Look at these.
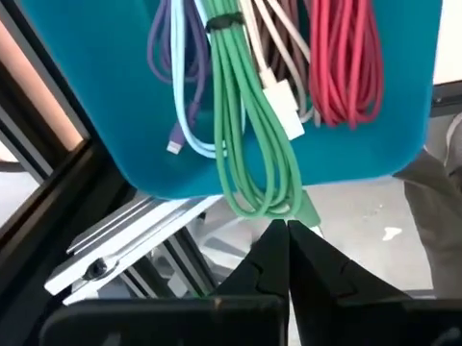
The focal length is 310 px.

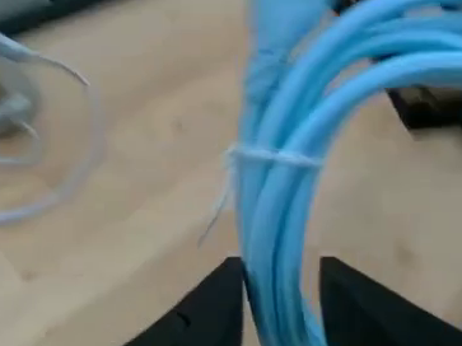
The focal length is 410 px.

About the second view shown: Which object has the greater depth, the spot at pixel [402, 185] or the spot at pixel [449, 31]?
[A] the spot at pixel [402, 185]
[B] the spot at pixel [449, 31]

[A] the spot at pixel [402, 185]

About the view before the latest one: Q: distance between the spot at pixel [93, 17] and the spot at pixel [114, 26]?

1.0 centimeters

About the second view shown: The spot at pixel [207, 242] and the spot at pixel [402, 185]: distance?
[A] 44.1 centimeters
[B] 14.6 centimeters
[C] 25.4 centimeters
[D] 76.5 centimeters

[C] 25.4 centimeters

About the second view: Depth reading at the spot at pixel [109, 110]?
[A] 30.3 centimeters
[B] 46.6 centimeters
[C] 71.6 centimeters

[B] 46.6 centimeters

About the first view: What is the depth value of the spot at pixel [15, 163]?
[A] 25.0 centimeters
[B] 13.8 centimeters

[A] 25.0 centimeters

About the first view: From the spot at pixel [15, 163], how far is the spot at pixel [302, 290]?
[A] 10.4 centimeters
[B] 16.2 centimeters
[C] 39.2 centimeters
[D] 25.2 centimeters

[D] 25.2 centimeters

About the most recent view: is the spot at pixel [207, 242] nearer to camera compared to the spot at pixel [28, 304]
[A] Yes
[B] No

[B] No

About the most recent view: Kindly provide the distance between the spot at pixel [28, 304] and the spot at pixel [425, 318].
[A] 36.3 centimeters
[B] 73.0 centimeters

[A] 36.3 centimeters

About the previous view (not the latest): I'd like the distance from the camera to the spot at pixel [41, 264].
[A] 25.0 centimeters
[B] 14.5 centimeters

[B] 14.5 centimeters

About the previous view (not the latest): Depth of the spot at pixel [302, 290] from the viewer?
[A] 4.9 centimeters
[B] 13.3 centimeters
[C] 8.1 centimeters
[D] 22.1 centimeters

[C] 8.1 centimeters

